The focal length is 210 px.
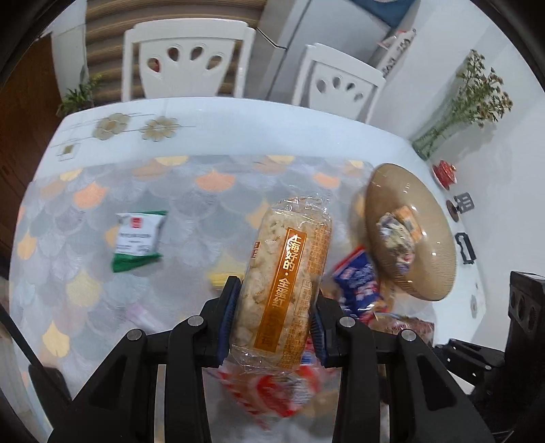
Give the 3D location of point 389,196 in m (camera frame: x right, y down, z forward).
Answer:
(0.218, -0.057, 0.335)

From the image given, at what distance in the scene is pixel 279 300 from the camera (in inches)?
3.15

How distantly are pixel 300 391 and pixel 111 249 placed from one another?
256mm

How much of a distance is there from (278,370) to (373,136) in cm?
66.1

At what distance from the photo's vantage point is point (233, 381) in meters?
0.15

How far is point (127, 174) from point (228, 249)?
18.9 cm

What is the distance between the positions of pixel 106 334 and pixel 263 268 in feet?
0.71

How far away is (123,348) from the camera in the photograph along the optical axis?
0.168 feet

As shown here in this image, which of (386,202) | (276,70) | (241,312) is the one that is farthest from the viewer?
(276,70)

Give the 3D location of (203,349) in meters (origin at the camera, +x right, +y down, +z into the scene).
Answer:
(-0.023, 0.043, 0.062)

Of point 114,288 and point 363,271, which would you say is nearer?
point 114,288

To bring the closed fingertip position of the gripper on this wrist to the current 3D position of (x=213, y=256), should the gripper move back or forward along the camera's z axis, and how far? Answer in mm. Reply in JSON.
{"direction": "forward", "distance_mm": 110}

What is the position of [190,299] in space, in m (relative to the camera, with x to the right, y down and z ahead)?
(-0.088, 0.079, 0.210)

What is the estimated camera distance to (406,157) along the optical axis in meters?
0.57

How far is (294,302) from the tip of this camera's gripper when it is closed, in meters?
0.05

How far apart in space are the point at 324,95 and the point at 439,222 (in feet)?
1.69

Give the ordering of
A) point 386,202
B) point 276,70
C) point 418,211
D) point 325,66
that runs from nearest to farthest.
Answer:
1. point 386,202
2. point 418,211
3. point 325,66
4. point 276,70

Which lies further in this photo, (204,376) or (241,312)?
(204,376)

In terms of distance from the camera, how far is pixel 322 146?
42.1cm

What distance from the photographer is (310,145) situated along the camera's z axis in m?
0.41

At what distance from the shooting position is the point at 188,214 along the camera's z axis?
0.25 m

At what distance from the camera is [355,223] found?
33.3 centimetres

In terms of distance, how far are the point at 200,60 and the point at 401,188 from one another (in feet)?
1.96

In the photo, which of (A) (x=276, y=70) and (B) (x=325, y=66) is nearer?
(B) (x=325, y=66)

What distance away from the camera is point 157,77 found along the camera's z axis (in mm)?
401

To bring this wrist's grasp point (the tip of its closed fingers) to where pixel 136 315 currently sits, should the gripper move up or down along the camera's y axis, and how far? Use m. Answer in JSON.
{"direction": "down", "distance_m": 0.061}

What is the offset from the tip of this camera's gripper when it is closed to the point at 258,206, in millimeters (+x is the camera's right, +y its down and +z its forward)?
(-15, -65, 158)
